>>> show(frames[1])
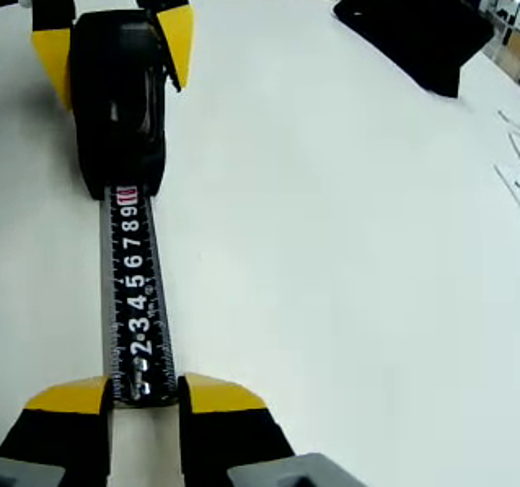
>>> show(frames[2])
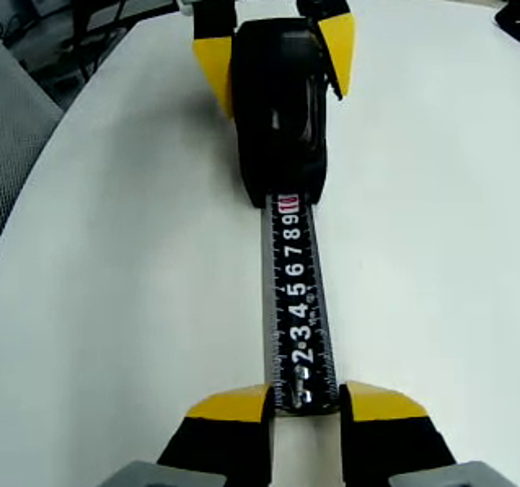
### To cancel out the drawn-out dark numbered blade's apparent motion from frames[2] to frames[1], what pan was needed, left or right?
Left.

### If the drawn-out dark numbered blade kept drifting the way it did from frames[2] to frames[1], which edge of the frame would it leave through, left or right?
Left.

